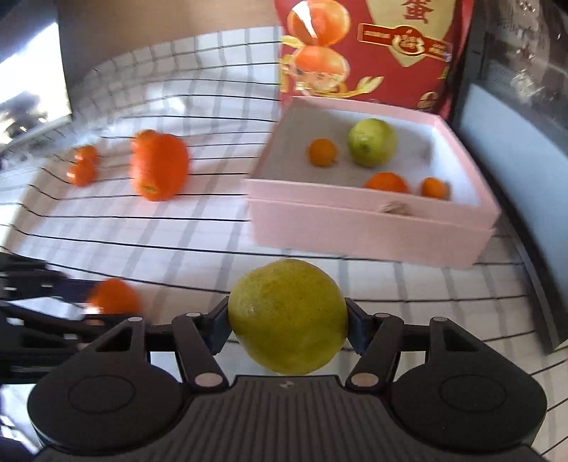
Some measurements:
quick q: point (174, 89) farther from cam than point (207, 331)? Yep
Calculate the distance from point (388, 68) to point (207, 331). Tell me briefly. Around 335 mm, point to point.
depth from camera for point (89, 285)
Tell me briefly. Somewhere near 159 mm.
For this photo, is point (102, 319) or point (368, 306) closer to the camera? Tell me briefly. Point (102, 319).
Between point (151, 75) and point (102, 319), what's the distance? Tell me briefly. Roughly 456 mm in a straight line.
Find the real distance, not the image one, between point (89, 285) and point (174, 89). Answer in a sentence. It comes to 352 mm.
